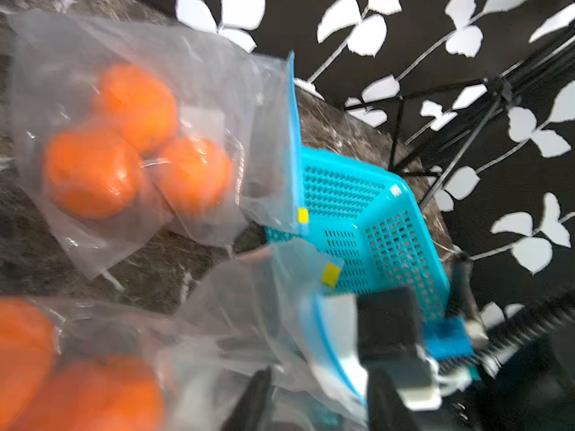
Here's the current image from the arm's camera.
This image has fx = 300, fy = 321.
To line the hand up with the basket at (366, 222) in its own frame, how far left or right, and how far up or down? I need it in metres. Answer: It's 0.088m to the right and 0.164m down in the gripper's frame.
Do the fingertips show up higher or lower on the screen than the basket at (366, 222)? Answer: The fingertips are lower in the photo.
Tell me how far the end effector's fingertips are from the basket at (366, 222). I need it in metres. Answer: It measures 0.434m.
